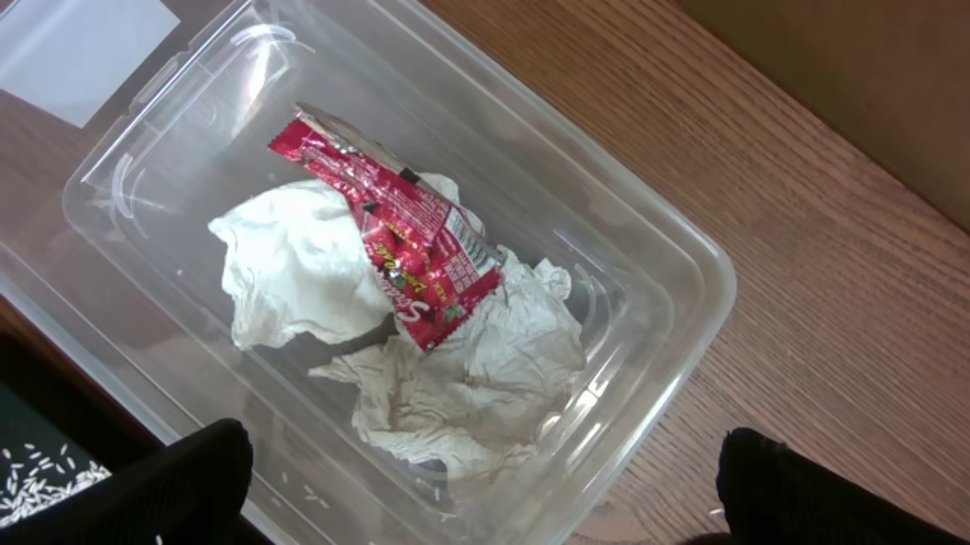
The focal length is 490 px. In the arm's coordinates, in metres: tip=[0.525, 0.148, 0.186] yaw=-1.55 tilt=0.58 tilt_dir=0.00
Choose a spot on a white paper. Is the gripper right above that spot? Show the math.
White paper: pixel (76, 43)
Going straight down, the gripper lands at: (479, 377)
Offset right in the image ~ -0.201 m
Offset up in the image ~ 0.162 m
Image right, in the arm's axes = (cos(yaw), sin(yaw)) = (cos(-1.55), sin(-1.55)) = (0.021, -1.000)
Image up, in the arm's axes = (-sin(yaw), cos(yaw)) = (1.000, 0.021)
Move = offset right * image right + offset up * image up = -0.201 * (0.021, -1.000) + 0.162 * (1.000, 0.021) = (0.158, 0.204) m
Goal = tip + move = (0.525, 0.148) + (0.158, 0.204) = (0.683, 0.352) m
Length of the move = sqrt(0.158**2 + 0.204**2) = 0.258 m
Lined up (within 0.02 m)? 0.258 >= 0.02, so no
